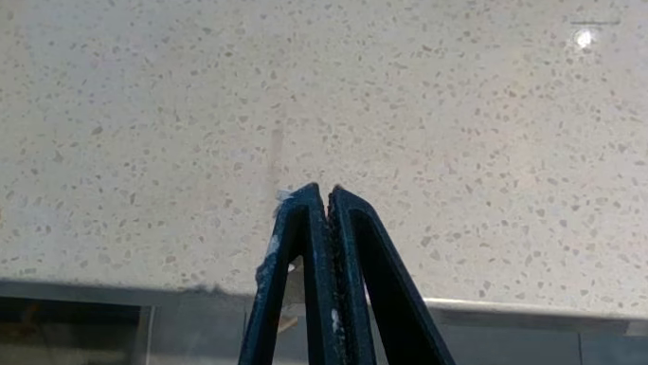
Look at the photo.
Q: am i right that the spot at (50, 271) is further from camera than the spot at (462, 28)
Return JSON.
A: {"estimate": false}
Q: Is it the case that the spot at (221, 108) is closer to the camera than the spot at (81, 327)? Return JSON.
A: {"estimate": true}
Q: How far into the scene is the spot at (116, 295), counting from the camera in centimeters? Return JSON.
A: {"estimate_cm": 27.7}
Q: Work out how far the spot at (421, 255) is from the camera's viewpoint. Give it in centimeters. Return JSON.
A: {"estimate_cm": 27.9}
